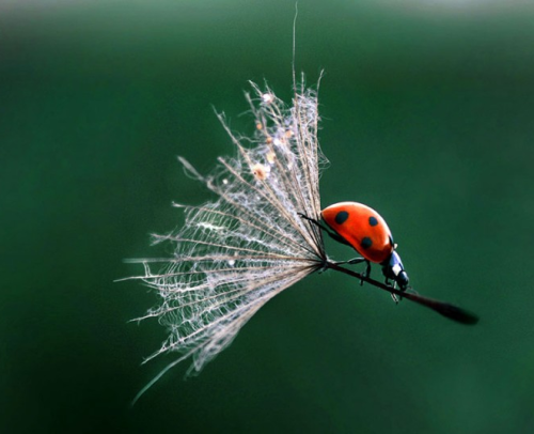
The estimated depth of the point at x=224, y=214 from the camera is 8.4 centimetres.
The range from the camera to the thin stem at x=415, y=297 is 6.7 centimetres.
The depth of the point at x=311, y=216 is 8.2 centimetres.
The estimated depth of the point at x=308, y=156 from the camera is 8.4 centimetres.
The direct distance between the point at x=224, y=214 and the thin stem at x=415, y=297 works out to 2.4 centimetres.
The estimated distance from the point at x=311, y=216 to the point at x=308, y=156 is 0.6 centimetres.
